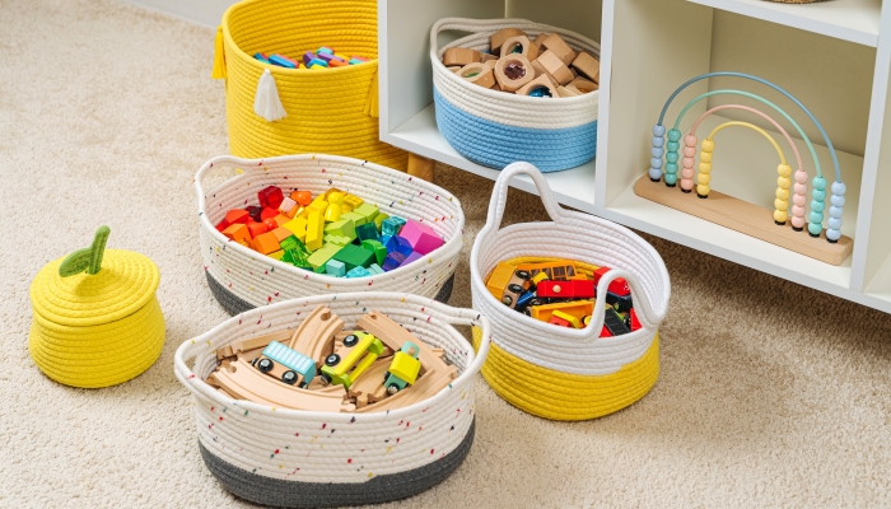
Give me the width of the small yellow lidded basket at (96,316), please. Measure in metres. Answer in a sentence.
For the small yellow lidded basket at (96,316), the width is 0.18 m.
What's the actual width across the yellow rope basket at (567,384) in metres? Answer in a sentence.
Side to side, the width of the yellow rope basket at (567,384) is about 0.21 m.
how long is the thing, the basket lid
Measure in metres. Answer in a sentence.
The longest measurement of the basket lid is around 0.16 m.
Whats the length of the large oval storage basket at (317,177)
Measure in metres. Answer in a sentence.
Along its longest axis, the large oval storage basket at (317,177) measures 0.36 m.
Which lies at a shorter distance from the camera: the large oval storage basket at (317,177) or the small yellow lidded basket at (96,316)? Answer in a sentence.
Comparing how far the large oval storage basket at (317,177) and the small yellow lidded basket at (96,316) are from the camera, the nearer is the small yellow lidded basket.
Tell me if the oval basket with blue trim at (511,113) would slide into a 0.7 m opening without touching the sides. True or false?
true
